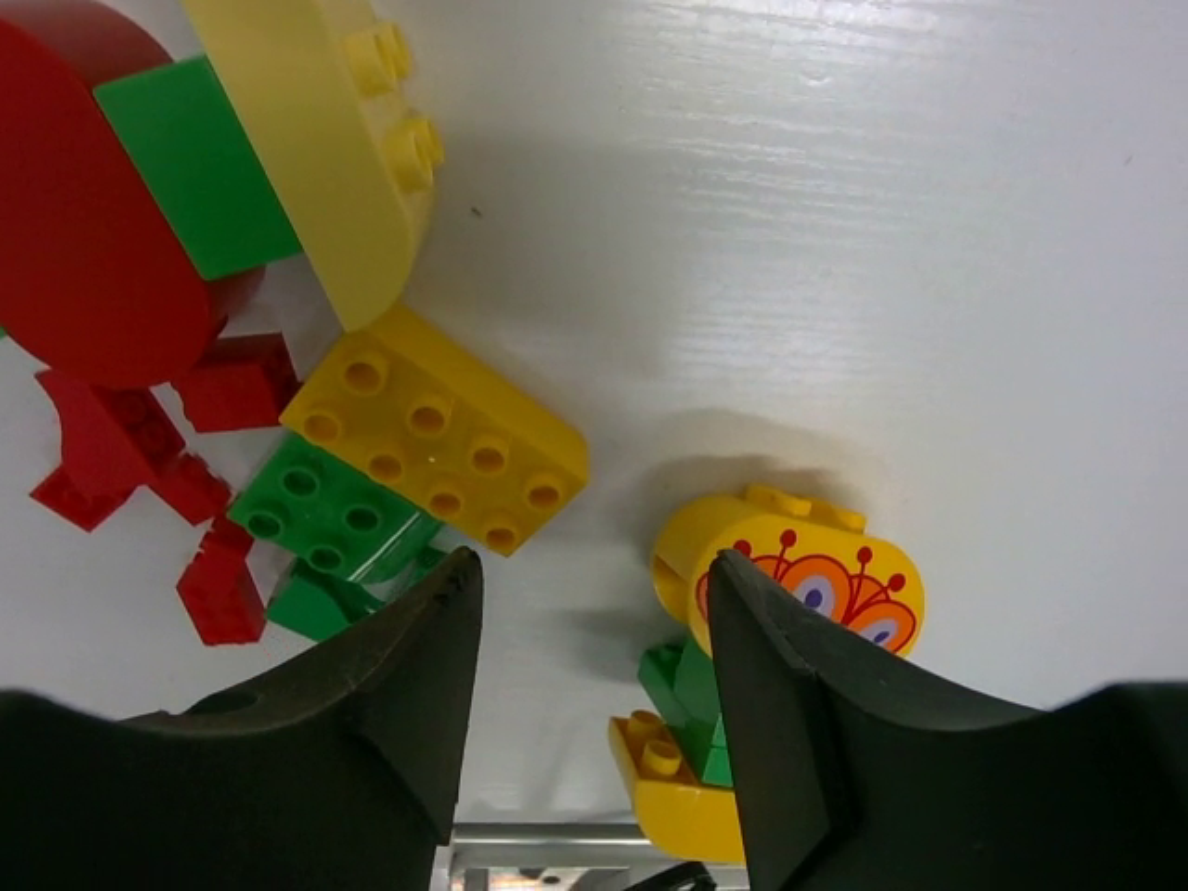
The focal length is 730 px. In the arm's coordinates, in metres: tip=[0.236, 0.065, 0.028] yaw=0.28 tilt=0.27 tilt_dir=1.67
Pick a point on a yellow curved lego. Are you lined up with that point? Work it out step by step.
Yellow curved lego: at (687, 817)
Going straight down, the gripper lands at: (588, 488)
Gap right in the picture ≈ 0.021 m
Gap up in the picture ≈ -0.067 m
Picture right, in the arm's axes = (cos(yaw), sin(yaw)) = (cos(0.28), sin(0.28)) = (0.961, 0.276)
Picture up, in the arm's axes = (-sin(yaw), cos(yaw)) = (-0.276, 0.961)
Move = gap right * picture right + gap up * picture up = 0.021 * (0.961, 0.276) + (-0.067) * (-0.276, 0.961) = (0.039, -0.059) m
Target = tip + move = (0.236, 0.065) + (0.039, -0.059) = (0.275, 0.006) m
Distance to move = sqrt(0.039^2 + (-0.059)^2) = 0.071 m
Lined up (within 0.02 m)? 0.071 >= 0.02, so no
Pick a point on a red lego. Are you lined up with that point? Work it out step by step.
Red lego: at (242, 385)
Going straight down, the gripper lands at: (588, 488)
Gap right in the picture ≈ -0.073 m
Gap up in the picture ≈ 0.028 m
Picture right, in the arm's axes = (cos(yaw), sin(yaw)) = (cos(0.28), sin(0.28)) = (0.961, 0.276)
Picture up, in the arm's axes = (-sin(yaw), cos(yaw)) = (-0.276, 0.961)
Move = gap right * picture right + gap up * picture up = -0.073 * (0.961, 0.276) + 0.028 * (-0.276, 0.961) = (-0.078, 0.007) m
Target = tip + move = (0.236, 0.065) + (-0.078, 0.007) = (0.158, 0.072) m
Distance to move = sqrt((-0.078)^2 + 0.007^2) = 0.078 m
Lined up (within 0.02 m)? 0.078 >= 0.02, so no
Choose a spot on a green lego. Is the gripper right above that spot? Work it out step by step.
Green lego: at (171, 116)
Going straight down, the gripper lands at: (588, 488)
Gap right in the picture ≈ -0.063 m
Gap up in the picture ≈ 0.084 m
Picture right, in the arm's axes = (cos(yaw), sin(yaw)) = (cos(0.28), sin(0.28)) = (0.961, 0.276)
Picture up, in the arm's axes = (-sin(yaw), cos(yaw)) = (-0.276, 0.961)
Move = gap right * picture right + gap up * picture up = -0.063 * (0.961, 0.276) + 0.084 * (-0.276, 0.961) = (-0.084, 0.063) m
Target = tip + move = (0.236, 0.065) + (-0.084, 0.063) = (0.152, 0.128) m
Distance to move = sqrt((-0.084)^2 + 0.063^2) = 0.105 m
Lined up (within 0.02 m)? 0.105 >= 0.02, so no
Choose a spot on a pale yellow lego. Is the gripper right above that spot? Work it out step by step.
Pale yellow lego: at (310, 69)
Going straight down, the gripper lands at: (588, 488)
Gap right in the picture ≈ -0.040 m
Gap up in the picture ≈ 0.089 m
Picture right, in the arm's axes = (cos(yaw), sin(yaw)) = (cos(0.28), sin(0.28)) = (0.961, 0.276)
Picture up, in the arm's axes = (-sin(yaw), cos(yaw)) = (-0.276, 0.961)
Move = gap right * picture right + gap up * picture up = -0.040 * (0.961, 0.276) + 0.089 * (-0.276, 0.961) = (-0.063, 0.074) m
Target = tip + move = (0.236, 0.065) + (-0.063, 0.074) = (0.173, 0.139) m
Distance to move = sqrt((-0.063)^2 + 0.074^2) = 0.097 m
Lined up (within 0.02 m)? 0.097 >= 0.02, so no
